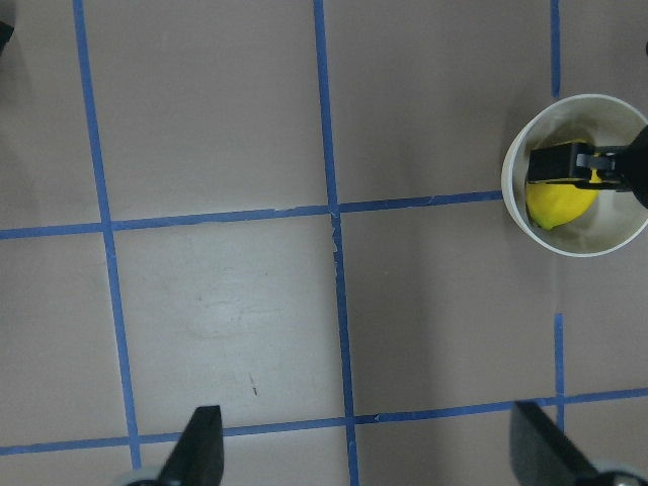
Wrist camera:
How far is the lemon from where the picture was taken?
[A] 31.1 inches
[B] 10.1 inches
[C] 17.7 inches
C

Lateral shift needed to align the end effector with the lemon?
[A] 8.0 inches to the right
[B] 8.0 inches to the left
A

